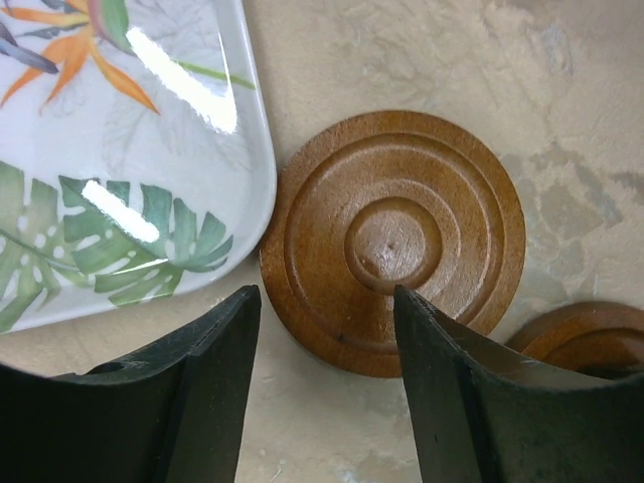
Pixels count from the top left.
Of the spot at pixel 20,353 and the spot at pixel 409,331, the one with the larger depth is the spot at pixel 20,353.
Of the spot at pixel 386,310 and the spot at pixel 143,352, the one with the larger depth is the spot at pixel 386,310.
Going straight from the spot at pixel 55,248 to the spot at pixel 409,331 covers 0.144 m.
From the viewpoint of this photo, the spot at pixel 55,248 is 0.160 m away.
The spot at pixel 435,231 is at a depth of 0.168 m.
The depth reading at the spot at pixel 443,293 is 0.171 m.
